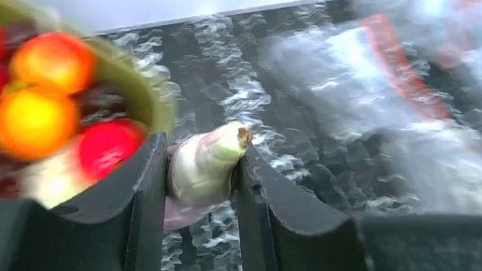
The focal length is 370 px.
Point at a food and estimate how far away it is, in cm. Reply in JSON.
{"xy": [33, 121], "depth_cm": 36.9}
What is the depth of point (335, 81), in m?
0.626
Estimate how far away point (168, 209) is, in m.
0.145
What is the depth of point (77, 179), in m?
0.384
